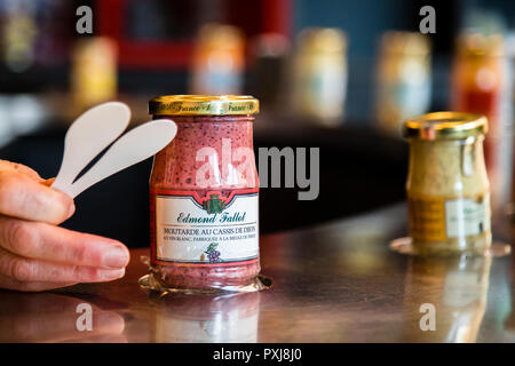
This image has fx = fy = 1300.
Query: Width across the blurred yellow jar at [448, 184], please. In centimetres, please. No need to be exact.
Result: 4 cm
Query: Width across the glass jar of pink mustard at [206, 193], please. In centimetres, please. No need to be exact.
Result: 5 cm
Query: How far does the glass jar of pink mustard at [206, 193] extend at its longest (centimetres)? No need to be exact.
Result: 8 cm
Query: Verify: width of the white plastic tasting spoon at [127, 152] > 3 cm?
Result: no
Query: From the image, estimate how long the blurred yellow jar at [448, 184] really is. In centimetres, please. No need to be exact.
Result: 7 cm
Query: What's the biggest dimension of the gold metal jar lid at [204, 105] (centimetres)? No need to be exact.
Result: 5 cm
